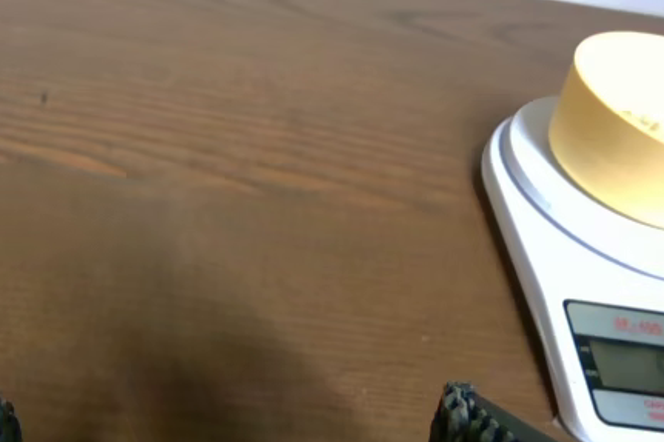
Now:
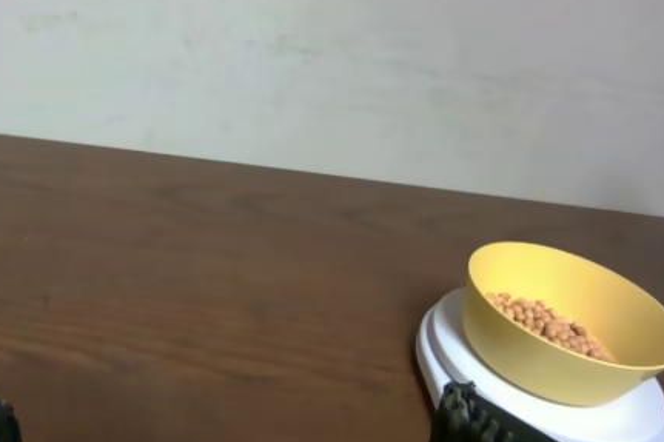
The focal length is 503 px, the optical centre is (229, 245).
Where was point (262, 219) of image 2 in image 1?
[300, 18]
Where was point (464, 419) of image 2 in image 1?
on the gripper
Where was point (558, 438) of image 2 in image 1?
[651, 267]
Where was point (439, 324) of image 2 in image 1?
[517, 137]
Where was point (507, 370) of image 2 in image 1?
[601, 189]
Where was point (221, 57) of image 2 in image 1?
out of view
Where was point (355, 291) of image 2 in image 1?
[409, 103]
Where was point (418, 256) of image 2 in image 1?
[485, 68]
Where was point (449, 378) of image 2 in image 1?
[523, 198]
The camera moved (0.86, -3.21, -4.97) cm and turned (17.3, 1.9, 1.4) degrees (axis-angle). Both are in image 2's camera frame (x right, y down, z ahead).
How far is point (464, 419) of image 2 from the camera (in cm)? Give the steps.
Same point in image 1: it moves with the camera, so can't triangulate
Depth ~ 8.5 cm
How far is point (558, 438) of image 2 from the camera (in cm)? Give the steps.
Same point in image 1: (651, 267)
Lens distortion: too large to triangulate
Depth ~ 27.6 cm
